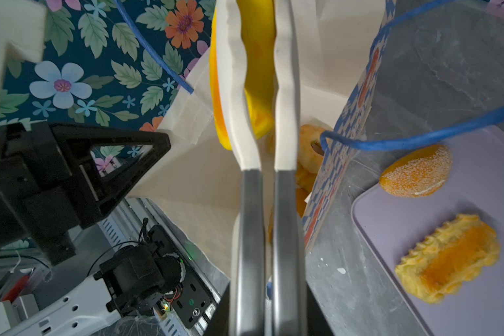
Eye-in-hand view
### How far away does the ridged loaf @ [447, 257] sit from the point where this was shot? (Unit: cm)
About 30.7 cm.

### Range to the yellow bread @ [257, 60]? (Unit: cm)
About 9.5 cm.

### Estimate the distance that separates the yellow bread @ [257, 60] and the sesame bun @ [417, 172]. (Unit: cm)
About 32.8 cm.

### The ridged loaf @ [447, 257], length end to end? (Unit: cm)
About 14.4 cm.

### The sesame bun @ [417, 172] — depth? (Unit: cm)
About 32.6 cm.

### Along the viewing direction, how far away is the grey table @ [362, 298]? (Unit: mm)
About 362 mm.

